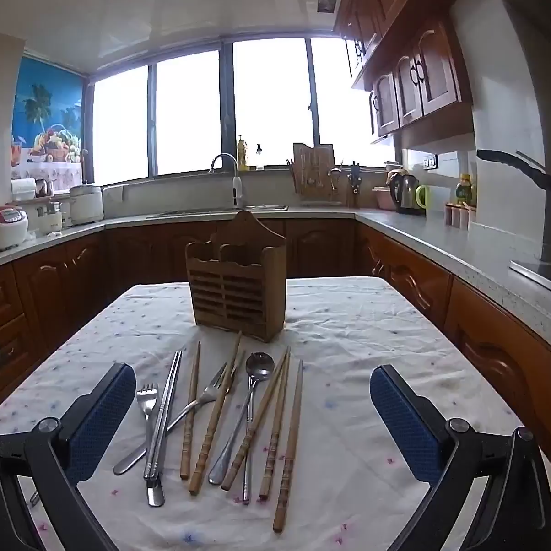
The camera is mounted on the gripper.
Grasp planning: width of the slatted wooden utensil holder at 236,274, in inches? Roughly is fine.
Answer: About 6 in
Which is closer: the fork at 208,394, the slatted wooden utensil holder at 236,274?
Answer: The fork
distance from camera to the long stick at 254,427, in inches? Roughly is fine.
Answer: About 10 in
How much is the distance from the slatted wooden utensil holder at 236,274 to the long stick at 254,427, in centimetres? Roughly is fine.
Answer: About 22 cm
